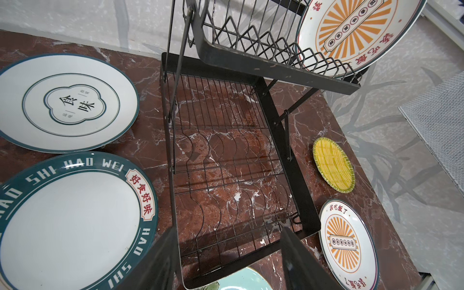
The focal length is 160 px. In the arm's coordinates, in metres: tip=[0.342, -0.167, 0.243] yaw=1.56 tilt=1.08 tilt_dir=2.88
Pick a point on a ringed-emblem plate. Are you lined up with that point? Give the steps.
Ringed-emblem plate: at (68, 103)
Going straight down, the gripper lands at: (174, 246)
Error right in the image: about -0.225 m
Error up in the image: about 0.210 m
Image right, in the arm's axes = (cos(yaw), sin(yaw)) = (cos(1.56), sin(1.56)) = (0.011, 1.000)
Image up, in the arm's axes = (-sin(yaw), cos(yaw)) = (-1.000, 0.011)
Move = error right * image right + error up * image up = -0.225 * (0.011, 1.000) + 0.210 * (-1.000, 0.011) = (-0.212, -0.223) m
Goal = tip + move = (0.342, -0.167) + (-0.212, -0.223) = (0.130, -0.390) m
Distance to move = sqrt((-0.212)^2 + (-0.223)^2) = 0.308 m
Lined up (within 0.02 m)? 0.308 >= 0.02, so no
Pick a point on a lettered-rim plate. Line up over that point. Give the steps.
Lettered-rim plate: at (70, 221)
Going straight down, the gripper lands at: (174, 246)
Error right in the image: about -0.150 m
Error up in the image: about 0.028 m
Image right, in the arm's axes = (cos(yaw), sin(yaw)) = (cos(1.56), sin(1.56)) = (0.011, 1.000)
Image up, in the arm's axes = (-sin(yaw), cos(yaw)) = (-1.000, 0.011)
Move = error right * image right + error up * image up = -0.150 * (0.011, 1.000) + 0.028 * (-1.000, 0.011) = (-0.030, -0.150) m
Goal = tip + move = (0.342, -0.167) + (-0.030, -0.150) = (0.312, -0.317) m
Distance to move = sqrt((-0.030)^2 + (-0.150)^2) = 0.153 m
Lined up already (within 0.02 m)? 0.153 >= 0.02, so no
